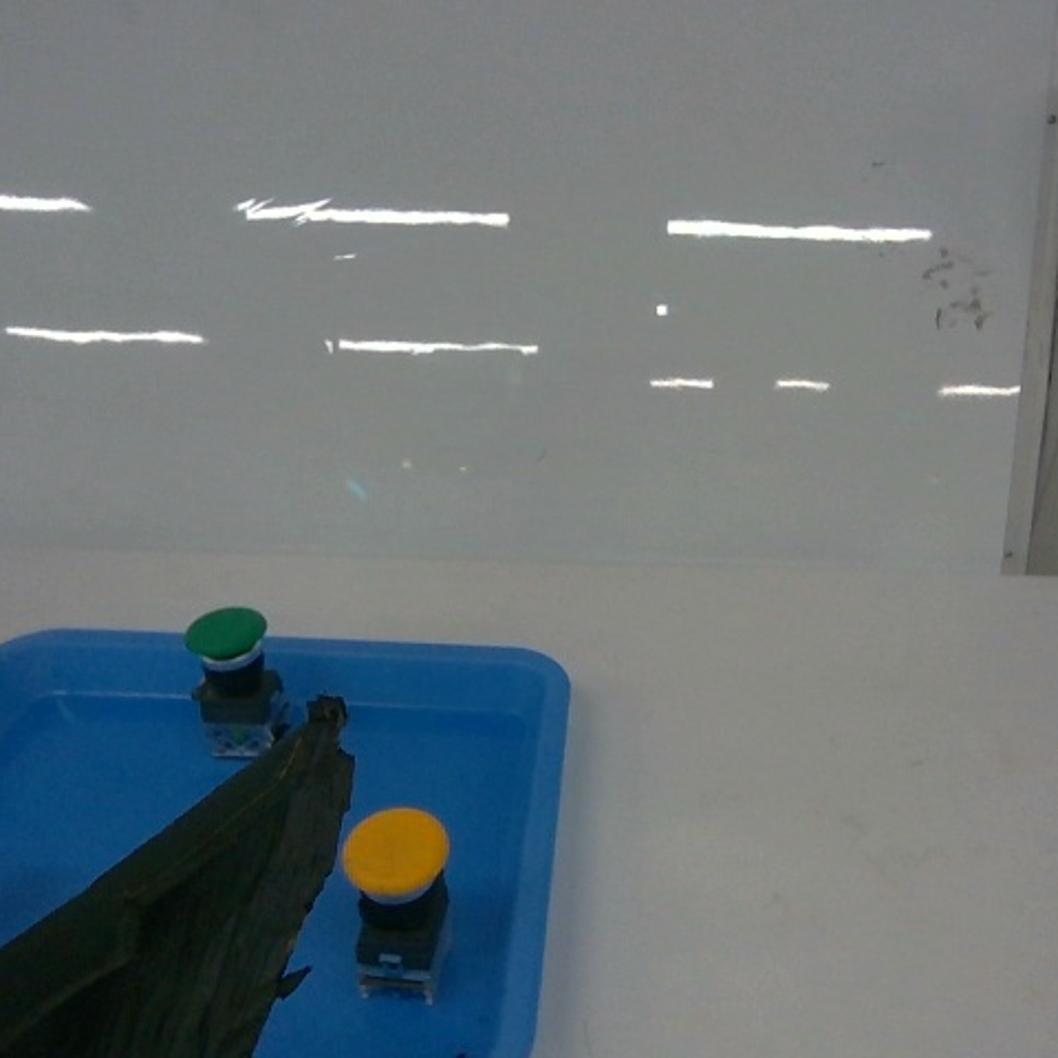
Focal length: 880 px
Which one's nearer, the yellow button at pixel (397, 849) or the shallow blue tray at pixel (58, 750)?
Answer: The closer one is the yellow button.
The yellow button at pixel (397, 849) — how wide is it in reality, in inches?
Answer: 1.4 inches wide.
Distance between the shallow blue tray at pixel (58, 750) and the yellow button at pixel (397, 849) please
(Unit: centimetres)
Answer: Straight line: 25.7 centimetres.
